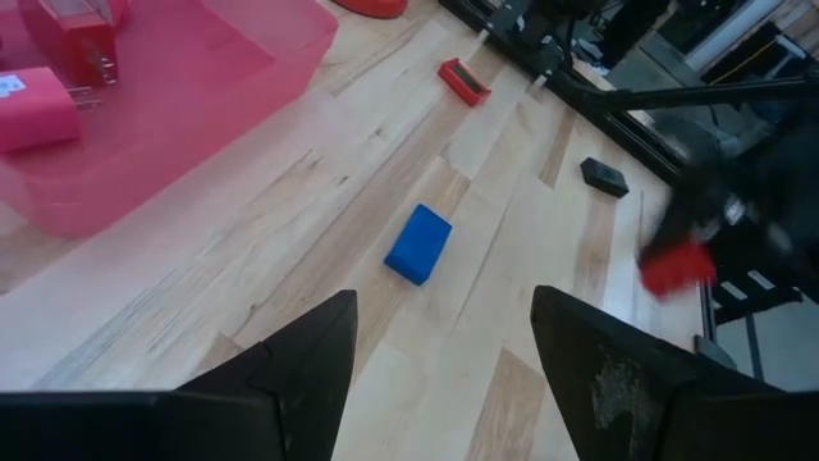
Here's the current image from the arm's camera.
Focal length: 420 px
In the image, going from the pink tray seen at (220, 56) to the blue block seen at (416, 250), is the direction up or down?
down
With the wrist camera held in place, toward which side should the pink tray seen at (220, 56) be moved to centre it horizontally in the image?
right
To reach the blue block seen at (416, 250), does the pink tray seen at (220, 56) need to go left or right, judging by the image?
right
